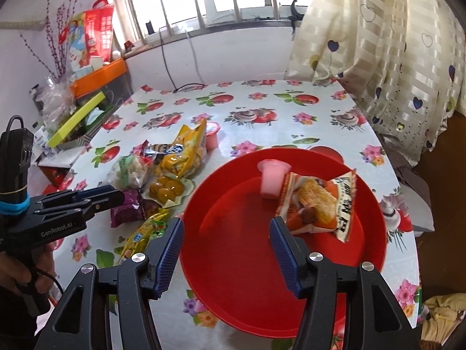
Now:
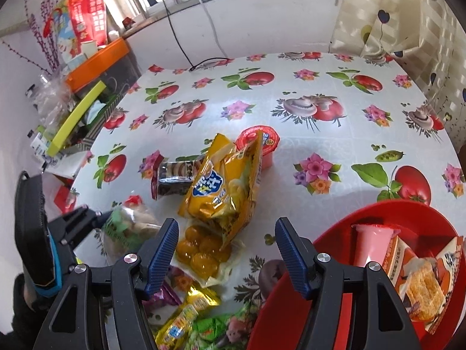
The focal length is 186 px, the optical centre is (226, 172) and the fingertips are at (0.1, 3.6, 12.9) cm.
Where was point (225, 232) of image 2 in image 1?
[180, 171]
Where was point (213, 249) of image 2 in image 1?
[173, 186]
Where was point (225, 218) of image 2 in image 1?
[181, 163]
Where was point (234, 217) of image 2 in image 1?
[185, 162]
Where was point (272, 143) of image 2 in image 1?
[215, 130]
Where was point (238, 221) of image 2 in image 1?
[187, 163]
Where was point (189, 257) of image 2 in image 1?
[157, 191]
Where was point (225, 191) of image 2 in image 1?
[183, 151]
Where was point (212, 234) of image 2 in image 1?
[173, 178]
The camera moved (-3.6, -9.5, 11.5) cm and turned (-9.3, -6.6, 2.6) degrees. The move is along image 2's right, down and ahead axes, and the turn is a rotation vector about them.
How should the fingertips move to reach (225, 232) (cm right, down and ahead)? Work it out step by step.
Match in image 1: (180, 171)
Lens distortion: small
Corrected for the turn = (180, 171) rotated by (9.3, 6.6, -2.6) degrees = (201, 142)
Parallax in y = 142 - 232 = -90 px
Pixels from centre = 142 - 172 = -30 px
Depth = (focal length × move down - pixels from centre × move ahead) / parallax = (186 × (-9.5) - (-30) × 11.5) / (-90) = (-1767 - (-345)) / (-90) = -1422 / (-90) = 15.8 cm
Right of the camera ≈ 0.0 cm
Down from the camera ≈ 5.3 cm
From the fingertips = (right, down, depth) - fingertips = (0.0, 5.3, 15.8) - (0.1, 3.6, 12.9) = (-0.1, 1.7, 2.9) cm
Between the fingers? no
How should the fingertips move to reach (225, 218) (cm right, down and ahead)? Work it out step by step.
Match in image 1: (181, 163)
Lens distortion: small
Corrected for the turn = (181, 163) rotated by (9.3, 6.6, -2.6) degrees = (201, 134)
Parallax in y = 134 - 218 = -84 px
Pixels from centre = 134 - 172 = -38 px
Depth = (focal length × move down - pixels from centre × move ahead) / parallax = (186 × (-9.5) - (-38) × 11.5) / (-84) = (-1767 - (-437)) / (-84) = -1330 / (-84) = 15.8 cm
Right of the camera = (x - centre x) × depth / focal length = (225 - 226) × 15.8 / 186 = -0.1 cm
Down from the camera = (y - centre y) × depth / focal length = (218 - 172) × 15.8 / 186 = 3.9 cm
From the fingertips = (right, down, depth) - fingertips = (-0.1, 3.9, 15.8) - (0.1, 3.6, 12.9) = (-0.2, 0.3, 2.9) cm
Between the fingers? no
